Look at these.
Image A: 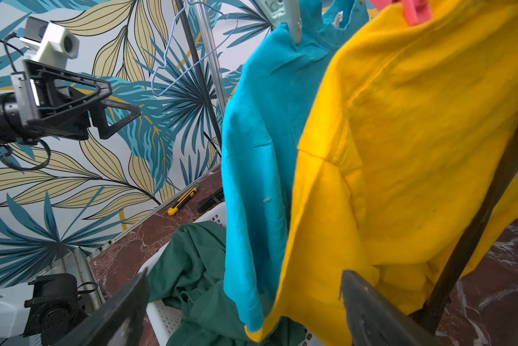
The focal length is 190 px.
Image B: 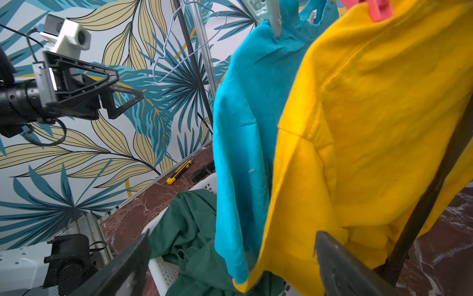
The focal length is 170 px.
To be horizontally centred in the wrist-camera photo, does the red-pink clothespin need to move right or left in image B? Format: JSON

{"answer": "left"}

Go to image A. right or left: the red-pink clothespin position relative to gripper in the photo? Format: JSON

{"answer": "right"}

